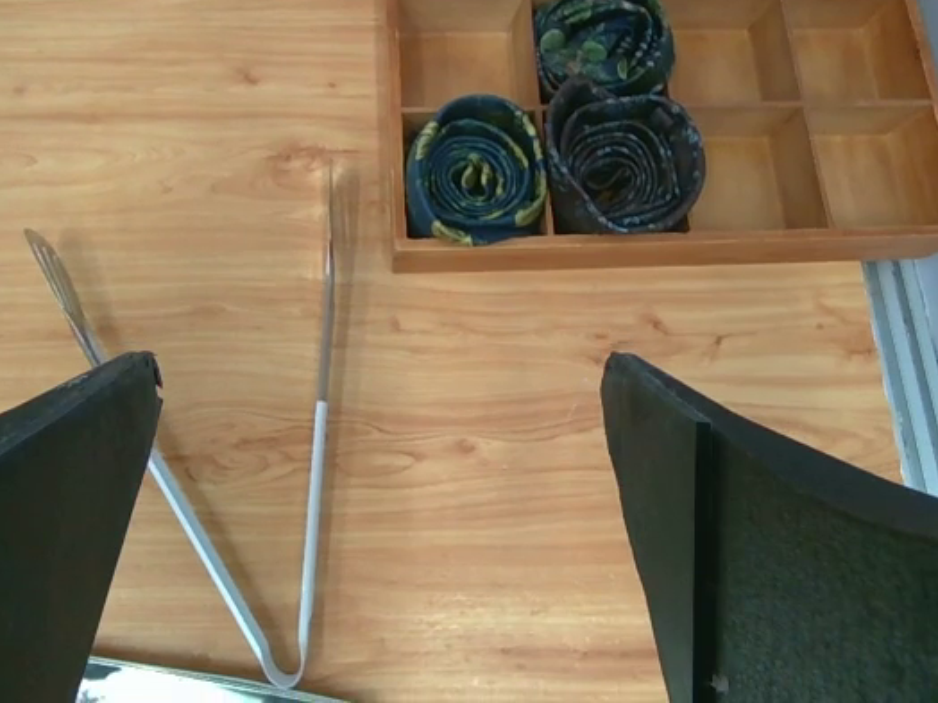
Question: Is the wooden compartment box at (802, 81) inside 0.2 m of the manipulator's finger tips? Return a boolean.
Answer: False

